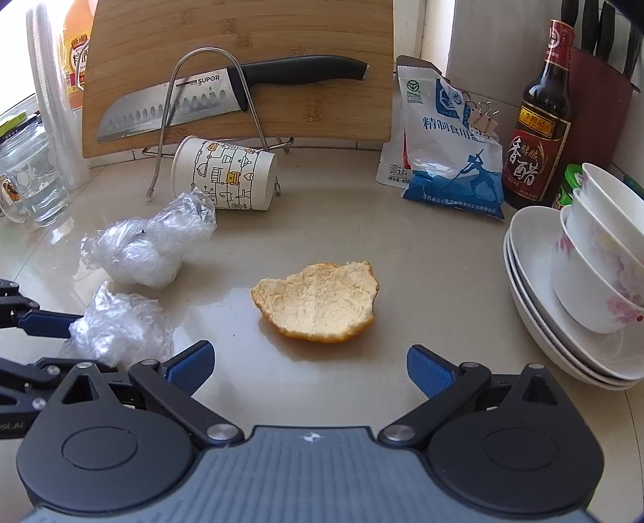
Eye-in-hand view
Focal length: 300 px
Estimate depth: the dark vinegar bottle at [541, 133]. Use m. Around 0.223 meters
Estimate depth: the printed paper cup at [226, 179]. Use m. Around 0.228 meters
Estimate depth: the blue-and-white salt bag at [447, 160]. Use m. Around 0.259 meters
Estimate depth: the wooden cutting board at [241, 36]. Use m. Around 0.219 meters
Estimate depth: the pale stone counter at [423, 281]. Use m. Around 0.213 meters
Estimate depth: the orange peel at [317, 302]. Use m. Around 0.180 meters
